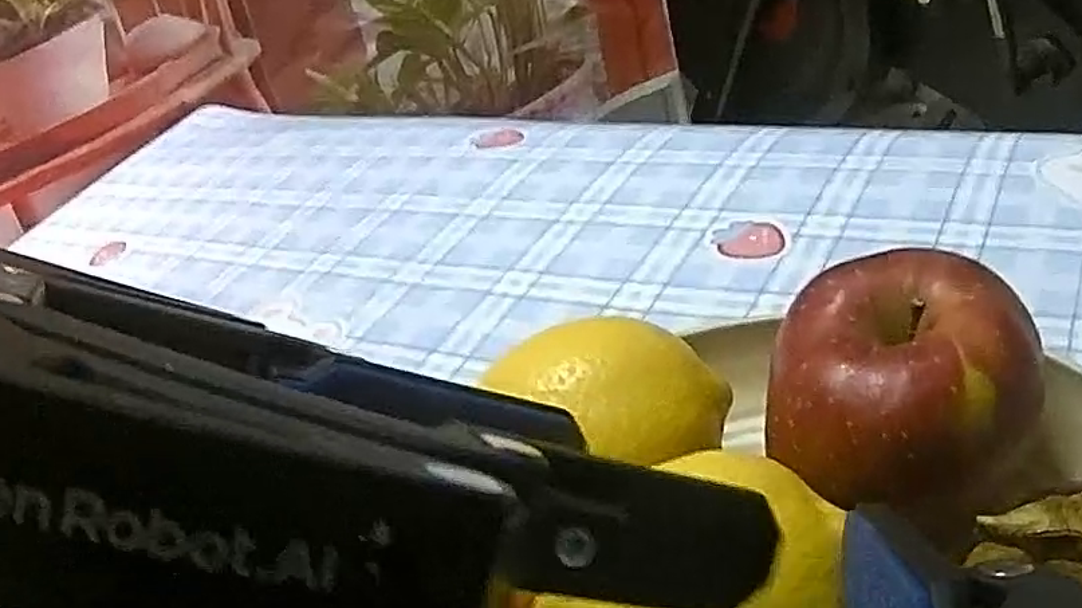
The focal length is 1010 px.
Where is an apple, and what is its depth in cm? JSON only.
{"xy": [903, 393], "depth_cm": 18.3}
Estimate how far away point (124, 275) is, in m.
0.446
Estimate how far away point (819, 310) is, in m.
0.207
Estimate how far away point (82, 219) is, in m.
0.526
